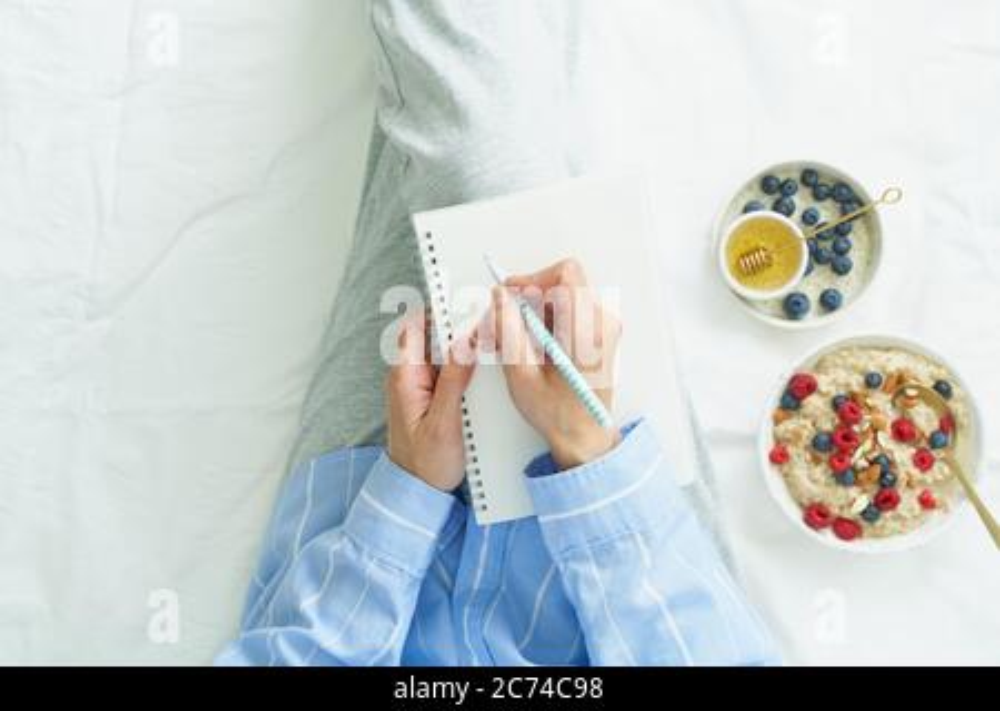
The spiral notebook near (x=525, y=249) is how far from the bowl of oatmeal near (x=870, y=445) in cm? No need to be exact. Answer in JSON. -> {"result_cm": 29}
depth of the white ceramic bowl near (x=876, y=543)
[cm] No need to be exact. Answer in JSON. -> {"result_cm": 110}
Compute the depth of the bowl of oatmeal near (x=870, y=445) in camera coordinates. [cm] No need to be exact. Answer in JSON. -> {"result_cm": 110}
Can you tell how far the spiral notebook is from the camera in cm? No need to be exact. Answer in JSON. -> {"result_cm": 102}
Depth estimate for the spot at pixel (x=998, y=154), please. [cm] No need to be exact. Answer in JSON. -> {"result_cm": 117}
